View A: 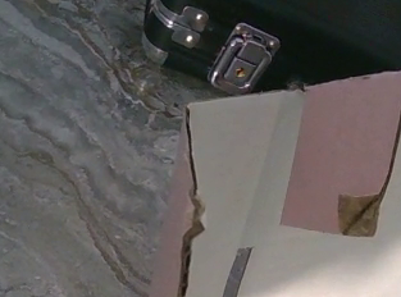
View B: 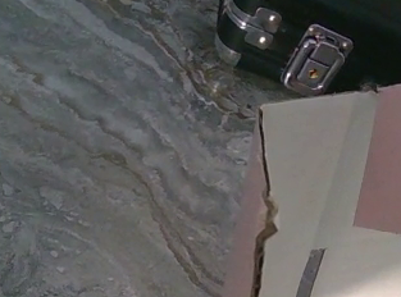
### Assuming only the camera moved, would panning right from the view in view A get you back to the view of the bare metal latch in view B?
no

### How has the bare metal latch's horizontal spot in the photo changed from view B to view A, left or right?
left

